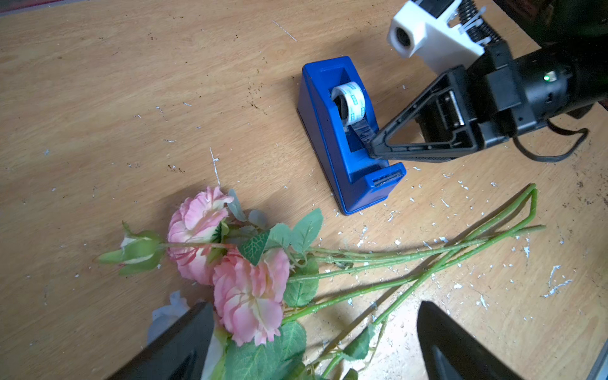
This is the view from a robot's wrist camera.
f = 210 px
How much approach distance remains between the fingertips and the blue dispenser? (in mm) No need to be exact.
approximately 165 millimetres
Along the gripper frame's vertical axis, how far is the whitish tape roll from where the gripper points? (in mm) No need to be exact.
up by 70 millimetres
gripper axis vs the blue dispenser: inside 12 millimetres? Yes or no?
no
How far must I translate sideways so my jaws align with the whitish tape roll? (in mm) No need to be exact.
right by 42 millimetres
